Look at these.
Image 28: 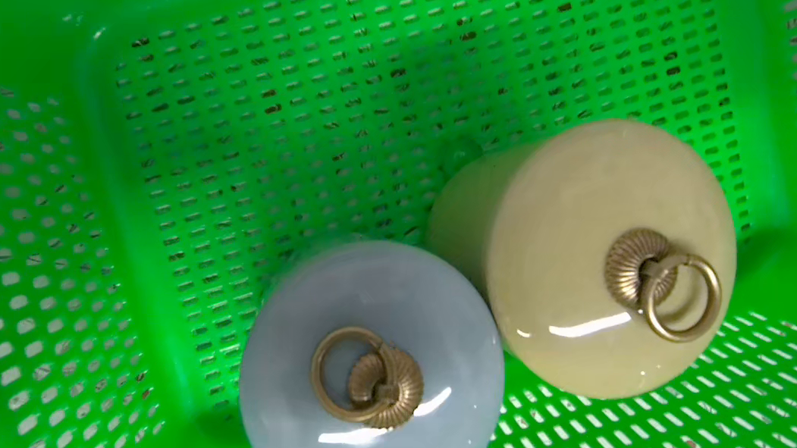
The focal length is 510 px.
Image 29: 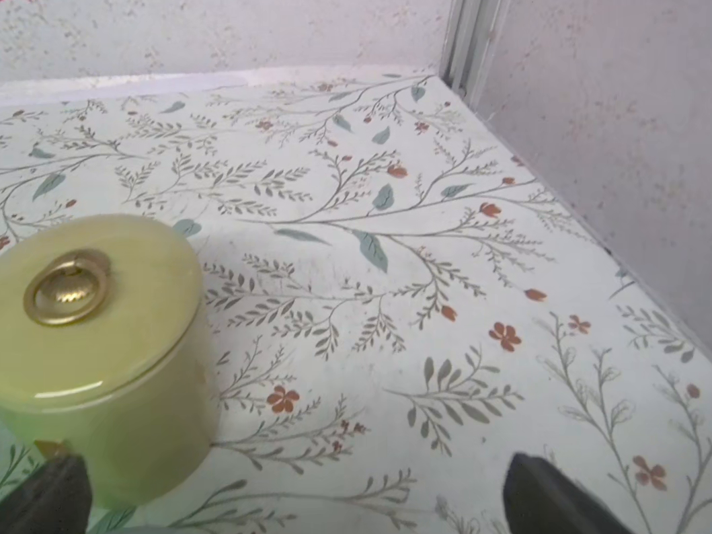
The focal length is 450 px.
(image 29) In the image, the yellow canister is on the left.
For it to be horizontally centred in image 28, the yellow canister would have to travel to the left.
